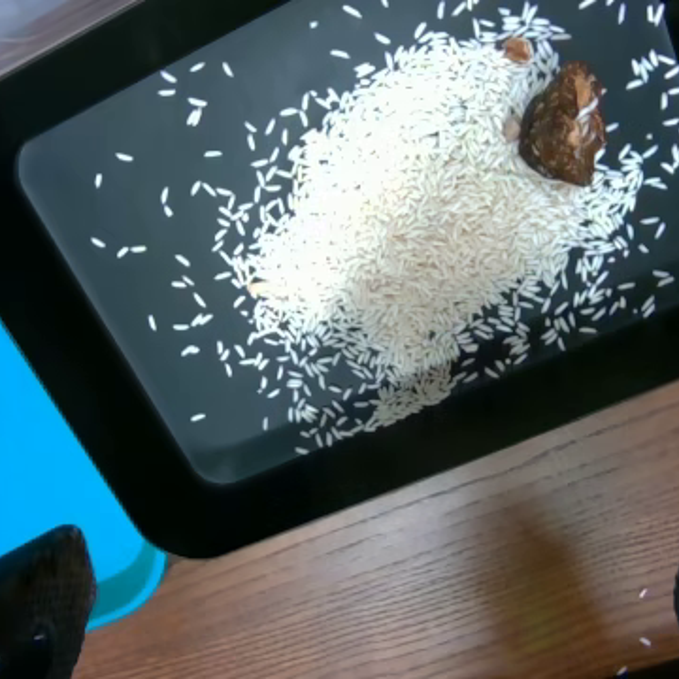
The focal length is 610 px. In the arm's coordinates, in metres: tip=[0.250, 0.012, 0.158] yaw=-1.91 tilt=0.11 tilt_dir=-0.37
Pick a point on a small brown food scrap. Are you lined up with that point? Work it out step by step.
Small brown food scrap: pixel (564, 121)
Spot straight below the gripper: (382, 300)
Error right in the picture ≈ 0.060 m
Error up in the picture ≈ 0.069 m
Picture right, in the arm's axes = (cos(yaw), sin(yaw)) = (cos(-1.91), sin(-1.91)) = (-0.333, -0.943)
Picture up, in the arm's axes = (-sin(yaw), cos(yaw)) = (0.943, -0.333)
Move = error right * picture right + error up * picture up = 0.060 * (-0.333, -0.943) + 0.069 * (0.943, -0.333) = (0.045, -0.080) m
Target = tip + move = (0.250, 0.012) + (0.045, -0.080) = (0.295, -0.068) m
Length of the move = sqrt(0.045^2 + (-0.080)^2) = 0.092 m
Lined up (within 0.02 m)? 0.092 >= 0.02, so no
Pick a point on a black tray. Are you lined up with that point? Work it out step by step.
Black tray: pixel (208, 502)
Spot straight below the gripper: (382, 300)
Error right in the picture ≈ -0.077 m
Error up in the picture ≈ -0.092 m
Picture right, in the arm's axes = (cos(yaw), sin(yaw)) = (cos(-1.91), sin(-1.91)) = (-0.333, -0.943)
Picture up, in the arm's axes = (-sin(yaw), cos(yaw)) = (0.943, -0.333)
Move = error right * picture right + error up * picture up = -0.077 * (-0.333, -0.943) + (-0.092) * (0.943, -0.333) = (-0.061, 0.103) m
Target = tip + move = (0.250, 0.012) + (-0.061, 0.103) = (0.189, 0.115) m
Length of the move = sqrt((-0.061)^2 + 0.103^2) = 0.120 m
Lined up (within 0.02 m)? 0.120 >= 0.02, so no
